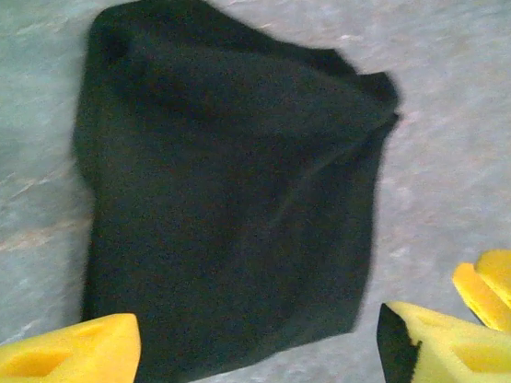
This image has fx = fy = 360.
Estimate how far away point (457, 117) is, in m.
0.469
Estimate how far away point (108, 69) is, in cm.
20.9
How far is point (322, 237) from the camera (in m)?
0.327
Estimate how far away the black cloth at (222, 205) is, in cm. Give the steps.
True span ≈ 26.1 cm
Opposite edges: (196, 379), (250, 27)
Span in the image = √((250 − 196)² + (379 − 27)²) = 356 px
Distance from the camera = focal length × true span / span in the image = 360 × 26.1 / 356 = 26.4 cm
